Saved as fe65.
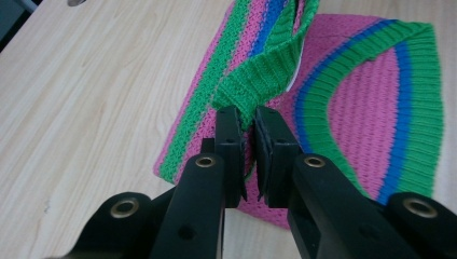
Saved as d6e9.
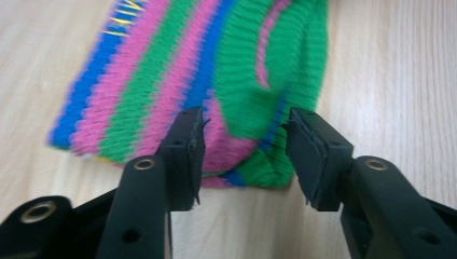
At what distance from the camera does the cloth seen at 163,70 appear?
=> around 14.7cm
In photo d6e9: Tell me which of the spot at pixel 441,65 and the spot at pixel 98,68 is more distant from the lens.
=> the spot at pixel 98,68
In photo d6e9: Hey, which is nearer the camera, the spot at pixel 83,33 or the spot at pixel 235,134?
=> the spot at pixel 235,134
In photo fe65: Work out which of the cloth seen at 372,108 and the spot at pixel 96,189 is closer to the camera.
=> the cloth seen at 372,108
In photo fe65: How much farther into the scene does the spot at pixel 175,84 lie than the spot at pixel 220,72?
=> around 7.9cm
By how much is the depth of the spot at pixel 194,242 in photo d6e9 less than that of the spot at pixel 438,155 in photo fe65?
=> 2.2cm
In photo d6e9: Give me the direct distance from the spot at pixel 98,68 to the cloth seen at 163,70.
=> around 5.0cm
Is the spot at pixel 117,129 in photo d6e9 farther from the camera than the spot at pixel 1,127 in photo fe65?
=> nope
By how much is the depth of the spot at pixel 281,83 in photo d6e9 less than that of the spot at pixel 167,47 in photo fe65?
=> 11.1cm
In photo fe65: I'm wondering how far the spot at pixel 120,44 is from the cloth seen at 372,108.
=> around 25.9cm
